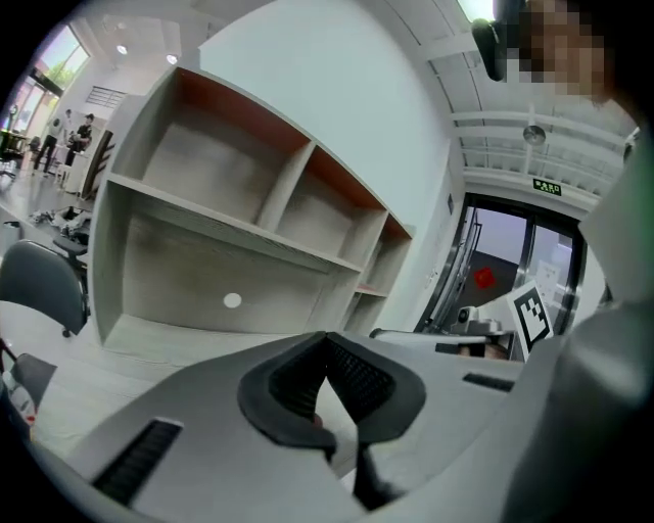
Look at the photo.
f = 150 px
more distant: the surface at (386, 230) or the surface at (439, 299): the surface at (439, 299)
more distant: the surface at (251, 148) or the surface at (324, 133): the surface at (324, 133)
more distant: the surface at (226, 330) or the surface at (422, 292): the surface at (422, 292)
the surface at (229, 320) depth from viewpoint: 407 millimetres
